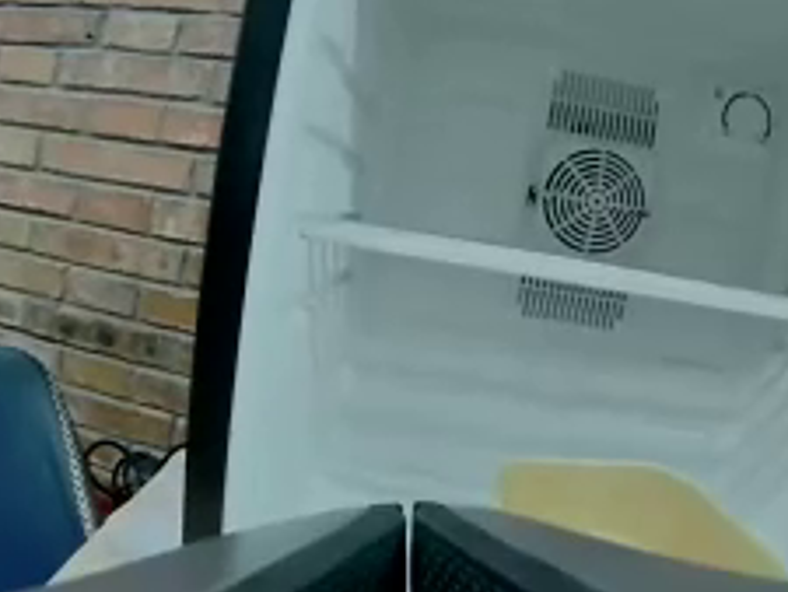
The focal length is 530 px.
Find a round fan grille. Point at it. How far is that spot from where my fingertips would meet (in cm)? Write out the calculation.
Where the fingertips would meet: at (437, 484), depth ≈ 11.0 cm
Round fan grille: at (590, 201), depth ≈ 40.4 cm
Forward = object depth - fingertip depth = 40.4 - 11.0 = 29.4 cm
Right of the fingertips ≈ 14.1 cm
Down from the fingertips ≈ -8.5 cm
Distance = √(forward² + right² + down²) = √(29.4² + 14.1² + (-8.5)²) = 33.7 cm
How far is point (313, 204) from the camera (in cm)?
26.8
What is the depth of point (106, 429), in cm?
70.3
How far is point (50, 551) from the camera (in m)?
0.436
